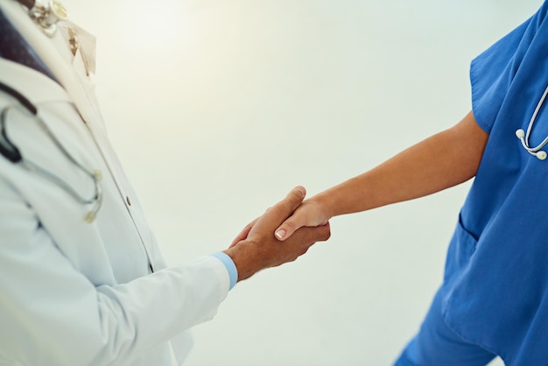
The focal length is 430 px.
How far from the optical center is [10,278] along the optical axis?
0.49 m

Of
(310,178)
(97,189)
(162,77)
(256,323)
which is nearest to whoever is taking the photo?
(97,189)

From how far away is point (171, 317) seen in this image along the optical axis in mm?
657

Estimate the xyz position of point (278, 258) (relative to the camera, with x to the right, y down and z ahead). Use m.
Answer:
(0.01, 0.16, 0.92)

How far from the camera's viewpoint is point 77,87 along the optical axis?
64 centimetres

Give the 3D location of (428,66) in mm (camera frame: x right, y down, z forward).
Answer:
(752, -565, 2115)

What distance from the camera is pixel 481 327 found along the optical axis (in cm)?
80

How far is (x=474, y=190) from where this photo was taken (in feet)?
2.76

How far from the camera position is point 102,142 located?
26.9 inches

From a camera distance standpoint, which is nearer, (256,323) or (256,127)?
(256,323)

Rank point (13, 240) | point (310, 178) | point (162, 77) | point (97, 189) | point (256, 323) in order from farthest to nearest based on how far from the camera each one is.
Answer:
point (162, 77), point (310, 178), point (256, 323), point (97, 189), point (13, 240)

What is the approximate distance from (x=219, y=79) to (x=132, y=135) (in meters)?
0.50

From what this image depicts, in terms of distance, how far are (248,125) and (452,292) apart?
1.31 metres

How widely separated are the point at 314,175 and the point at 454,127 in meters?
0.96

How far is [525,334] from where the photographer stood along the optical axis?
2.50 ft

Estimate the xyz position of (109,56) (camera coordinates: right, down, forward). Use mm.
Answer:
(-826, -636, 2186)

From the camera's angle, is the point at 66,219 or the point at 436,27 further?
the point at 436,27

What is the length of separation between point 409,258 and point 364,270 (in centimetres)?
17

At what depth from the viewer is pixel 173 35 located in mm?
2268

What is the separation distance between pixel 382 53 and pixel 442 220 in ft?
3.03

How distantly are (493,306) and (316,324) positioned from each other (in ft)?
2.58

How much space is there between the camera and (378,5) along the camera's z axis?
2340 mm
